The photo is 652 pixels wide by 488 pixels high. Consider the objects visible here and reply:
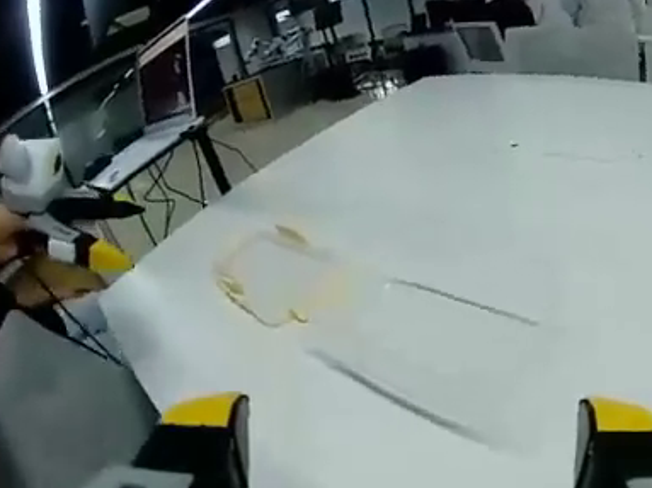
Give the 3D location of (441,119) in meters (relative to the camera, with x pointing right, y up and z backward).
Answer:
(0.242, 0.270, -0.710)

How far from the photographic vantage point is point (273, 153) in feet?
11.008

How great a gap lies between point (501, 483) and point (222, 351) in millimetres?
281

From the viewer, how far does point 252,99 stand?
4668 millimetres

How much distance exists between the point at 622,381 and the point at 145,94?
1.096 metres

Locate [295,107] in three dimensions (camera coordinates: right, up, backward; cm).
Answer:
(-50.0, 192.1, -487.9)

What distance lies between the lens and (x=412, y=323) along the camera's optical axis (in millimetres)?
298

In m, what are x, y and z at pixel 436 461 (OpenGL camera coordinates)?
(0.063, -0.143, -0.194)

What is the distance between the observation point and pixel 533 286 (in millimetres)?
278

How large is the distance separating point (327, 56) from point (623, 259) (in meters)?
5.279

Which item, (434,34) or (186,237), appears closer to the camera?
(186,237)

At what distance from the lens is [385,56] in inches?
166.11

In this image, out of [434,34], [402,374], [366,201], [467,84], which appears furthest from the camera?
[434,34]

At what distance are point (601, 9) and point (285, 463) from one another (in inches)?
95.94

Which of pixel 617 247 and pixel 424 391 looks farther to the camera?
pixel 617 247

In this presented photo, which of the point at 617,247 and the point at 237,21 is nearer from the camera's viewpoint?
the point at 617,247

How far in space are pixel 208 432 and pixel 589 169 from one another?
0.521 metres

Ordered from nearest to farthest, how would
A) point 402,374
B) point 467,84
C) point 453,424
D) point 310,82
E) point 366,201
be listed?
point 453,424, point 402,374, point 366,201, point 467,84, point 310,82

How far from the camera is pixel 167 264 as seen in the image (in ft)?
1.810

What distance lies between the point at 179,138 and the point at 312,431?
0.650 m

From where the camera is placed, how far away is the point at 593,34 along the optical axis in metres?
0.706

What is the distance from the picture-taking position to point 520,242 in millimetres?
330

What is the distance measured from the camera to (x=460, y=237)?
1.211 ft
